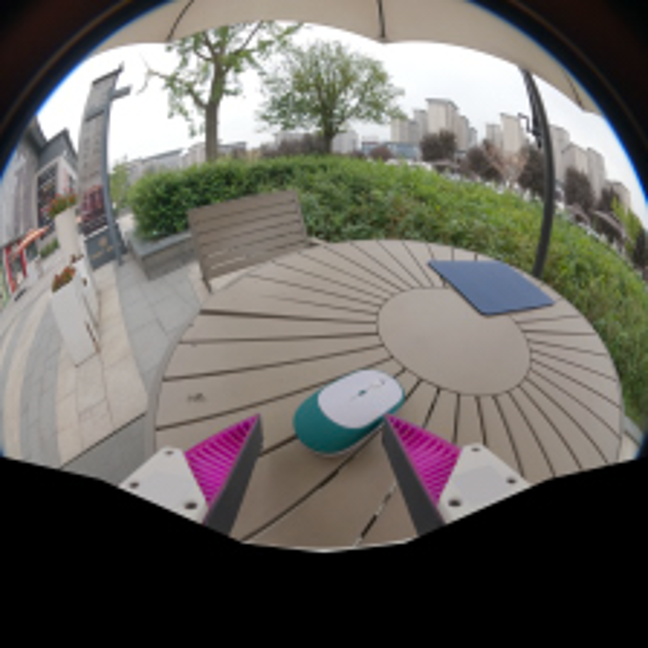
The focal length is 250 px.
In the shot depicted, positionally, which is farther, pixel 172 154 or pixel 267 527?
pixel 172 154

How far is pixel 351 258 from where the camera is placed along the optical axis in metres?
0.515

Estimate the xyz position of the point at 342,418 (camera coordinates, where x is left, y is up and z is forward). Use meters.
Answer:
(-0.014, -0.072, 0.183)

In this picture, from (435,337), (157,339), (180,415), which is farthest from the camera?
(157,339)

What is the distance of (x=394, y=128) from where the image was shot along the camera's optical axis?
15.824 feet

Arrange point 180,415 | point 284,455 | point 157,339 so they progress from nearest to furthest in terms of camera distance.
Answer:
point 284,455 → point 180,415 → point 157,339

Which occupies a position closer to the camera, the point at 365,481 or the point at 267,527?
the point at 267,527

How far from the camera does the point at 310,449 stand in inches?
7.29

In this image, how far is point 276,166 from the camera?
308.5cm

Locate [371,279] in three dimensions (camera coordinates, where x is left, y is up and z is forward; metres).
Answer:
(-0.083, 0.077, 0.435)

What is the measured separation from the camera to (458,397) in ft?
0.727

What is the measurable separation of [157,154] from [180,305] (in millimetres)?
4094

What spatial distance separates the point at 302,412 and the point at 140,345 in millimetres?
1796

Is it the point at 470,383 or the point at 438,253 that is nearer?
the point at 470,383

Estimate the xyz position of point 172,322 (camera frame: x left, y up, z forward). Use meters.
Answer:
(1.147, 0.003, 1.662)

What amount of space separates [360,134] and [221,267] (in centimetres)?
633.4

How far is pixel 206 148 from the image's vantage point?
3.327 metres

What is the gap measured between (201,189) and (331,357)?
125.54 inches

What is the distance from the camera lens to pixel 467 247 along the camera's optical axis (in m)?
1.465

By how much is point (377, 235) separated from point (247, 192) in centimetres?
210.0

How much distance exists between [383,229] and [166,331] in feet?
6.086

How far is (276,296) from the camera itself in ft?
1.287

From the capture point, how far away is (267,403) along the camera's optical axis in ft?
0.744
